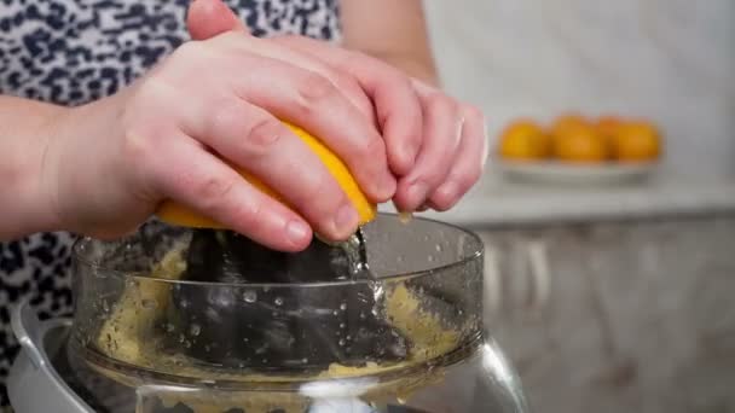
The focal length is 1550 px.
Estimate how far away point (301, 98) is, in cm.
59.1
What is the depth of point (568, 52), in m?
2.12
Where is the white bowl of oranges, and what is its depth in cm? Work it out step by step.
Location: (580, 150)
Edges: (496, 151), (663, 147)
Size in the image = √((663 - 496)² + (151 - 147)²) = 167 px
Actual size ≈ 20.5 cm
Depth = focal length · actual size / size in the image = 1550 · 20.5 / 167 = 190.3 cm
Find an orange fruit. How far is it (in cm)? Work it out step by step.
Location: (323, 155)
Edges: (156, 213), (352, 176)
Size in the image = √((352 - 156)² + (213 - 176)²) = 199 px
Actual size ≈ 7.7 cm
Depth = focal length · actual size / size in the image = 1550 · 7.7 / 199 = 60.0 cm
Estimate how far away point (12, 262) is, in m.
0.87
